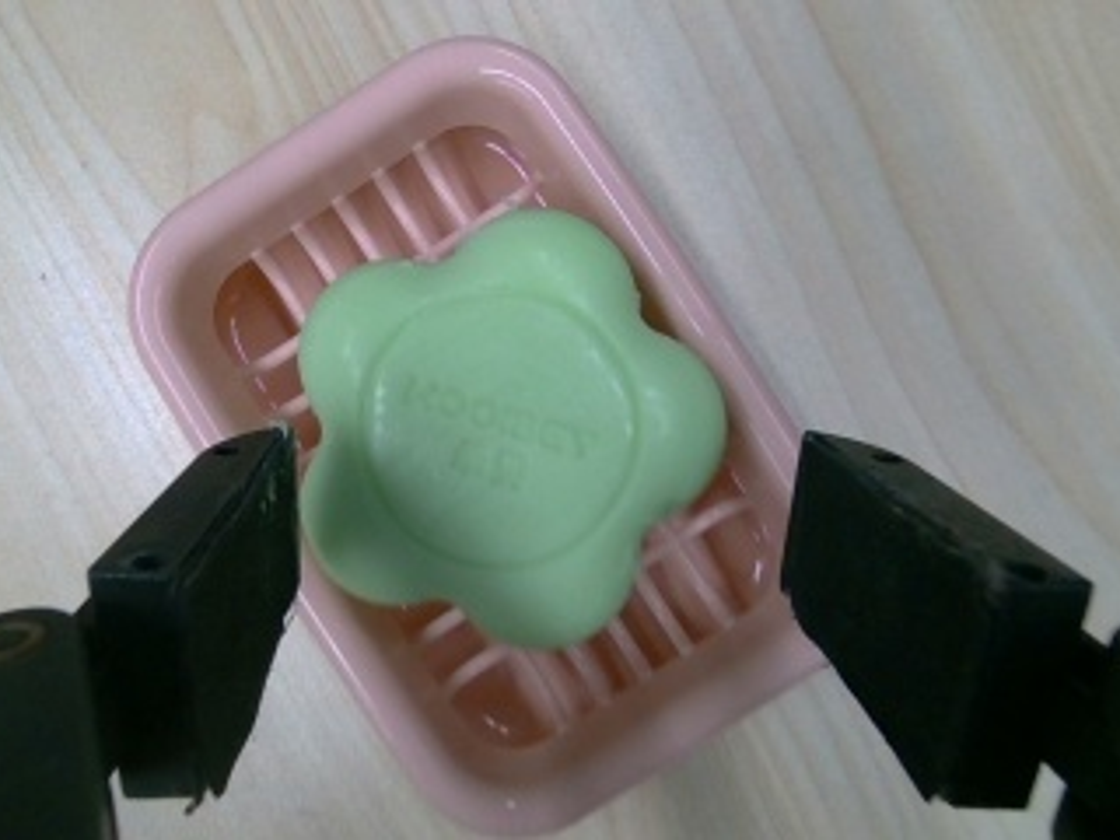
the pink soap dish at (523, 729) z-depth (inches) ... 5.3
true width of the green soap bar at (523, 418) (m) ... 0.059
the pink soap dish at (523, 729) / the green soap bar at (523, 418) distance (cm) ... 6.1
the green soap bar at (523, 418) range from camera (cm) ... 10.9
